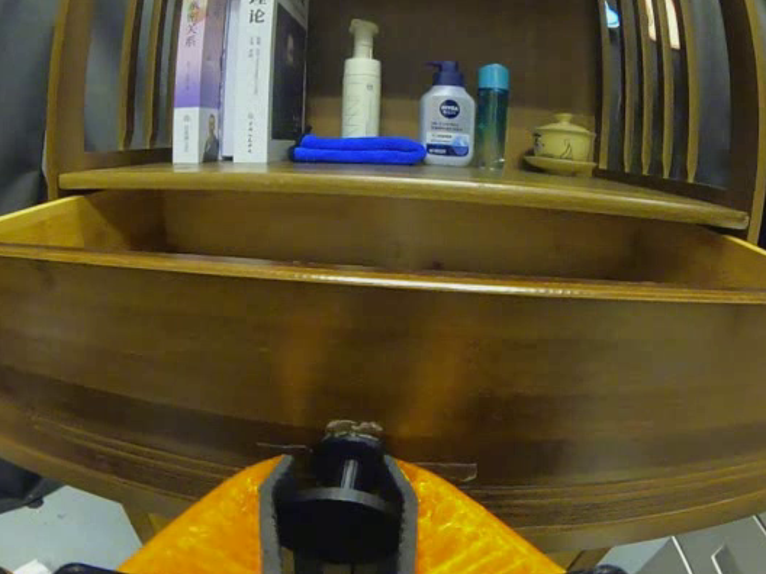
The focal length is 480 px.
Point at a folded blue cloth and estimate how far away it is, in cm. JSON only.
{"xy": [357, 154], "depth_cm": 46.3}
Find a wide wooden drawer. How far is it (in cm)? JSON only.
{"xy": [398, 376], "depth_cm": 14.3}
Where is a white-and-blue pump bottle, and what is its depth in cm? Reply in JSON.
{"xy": [446, 118], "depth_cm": 49.0}
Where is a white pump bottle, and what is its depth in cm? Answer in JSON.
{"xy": [361, 80], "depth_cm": 49.3}
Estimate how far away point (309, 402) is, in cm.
15.0
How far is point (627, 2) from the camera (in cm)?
42.2
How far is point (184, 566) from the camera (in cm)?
7.7
